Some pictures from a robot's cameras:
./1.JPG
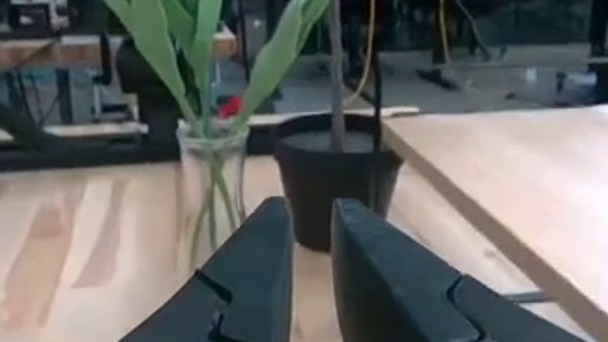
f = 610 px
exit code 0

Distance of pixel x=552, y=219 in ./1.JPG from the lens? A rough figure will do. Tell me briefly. 260 millimetres from the camera.
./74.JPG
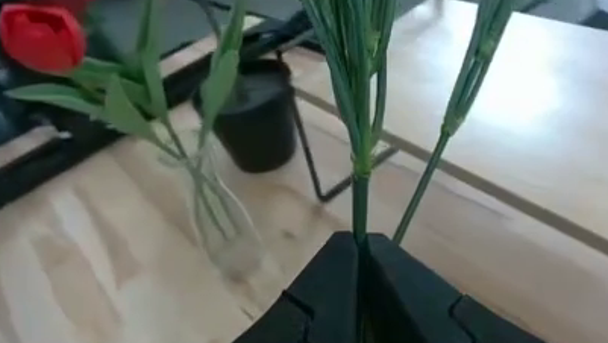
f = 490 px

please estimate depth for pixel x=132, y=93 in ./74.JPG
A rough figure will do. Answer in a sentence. The depth is 330 millimetres.
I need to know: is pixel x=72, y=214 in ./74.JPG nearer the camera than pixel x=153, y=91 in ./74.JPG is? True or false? False
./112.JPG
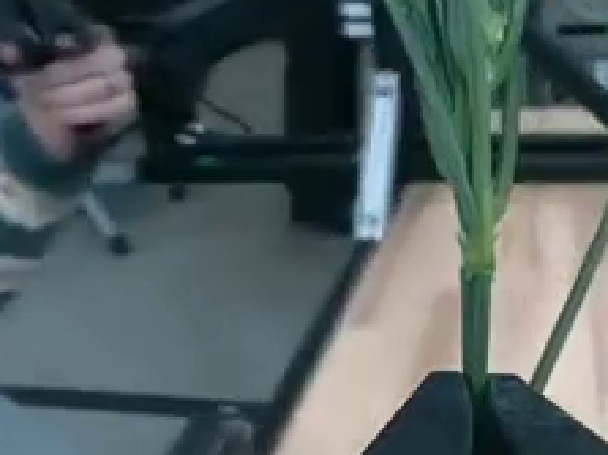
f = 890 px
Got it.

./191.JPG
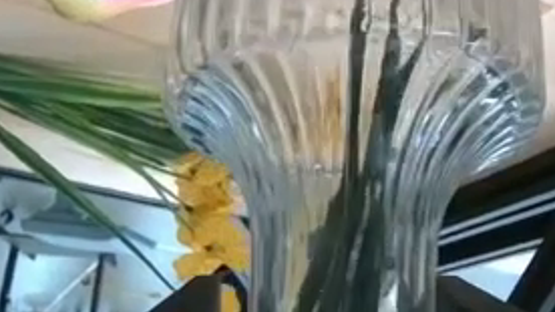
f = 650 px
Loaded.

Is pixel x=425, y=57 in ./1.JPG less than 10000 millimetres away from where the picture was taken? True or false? True
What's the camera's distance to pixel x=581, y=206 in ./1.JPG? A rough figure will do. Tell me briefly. Somewhere near 273 millimetres.
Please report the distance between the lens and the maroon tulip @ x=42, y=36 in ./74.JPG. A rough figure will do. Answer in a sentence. That's 249 millimetres.
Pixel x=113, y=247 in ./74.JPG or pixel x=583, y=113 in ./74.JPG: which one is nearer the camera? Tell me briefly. pixel x=583, y=113 in ./74.JPG
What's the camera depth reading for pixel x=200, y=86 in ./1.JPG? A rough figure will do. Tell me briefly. Estimated at 359 millimetres.
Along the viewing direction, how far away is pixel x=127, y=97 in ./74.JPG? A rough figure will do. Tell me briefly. Somewhere near 322 millimetres.
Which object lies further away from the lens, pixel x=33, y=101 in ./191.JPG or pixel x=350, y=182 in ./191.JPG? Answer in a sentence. It's pixel x=33, y=101 in ./191.JPG.
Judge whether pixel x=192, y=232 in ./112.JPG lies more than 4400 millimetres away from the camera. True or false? False
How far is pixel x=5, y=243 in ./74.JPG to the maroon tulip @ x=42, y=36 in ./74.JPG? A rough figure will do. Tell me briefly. approx 468 millimetres
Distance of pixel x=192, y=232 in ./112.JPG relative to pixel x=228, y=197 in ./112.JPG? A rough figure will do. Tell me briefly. ~242 millimetres
